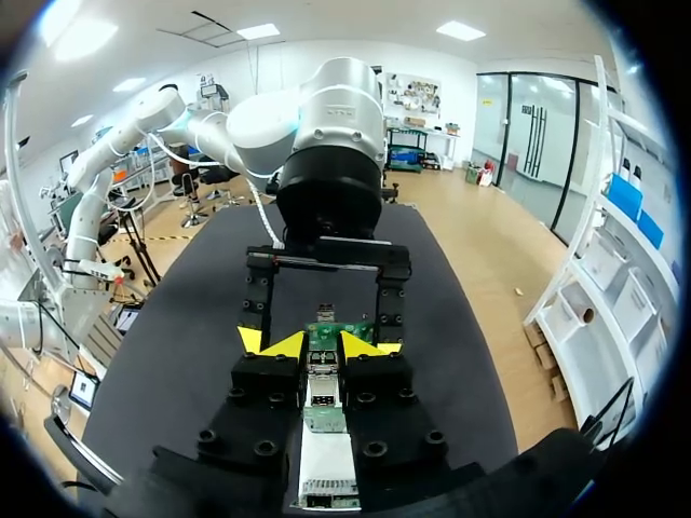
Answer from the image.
If I'm looking through this camera, how far away is the surface at column 492, row 91? A rough figure will do. 2.7m
Is the surface at column 429, row 78 or is the surface at column 188, row 308 the farther one from the camera? the surface at column 429, row 78
Distance of the surface at column 428, row 138 from camera < 3m? True or false? false
What's the distance between the surface at column 474, row 251 and the surface at column 188, row 308? A rough figure will do. 2.1m
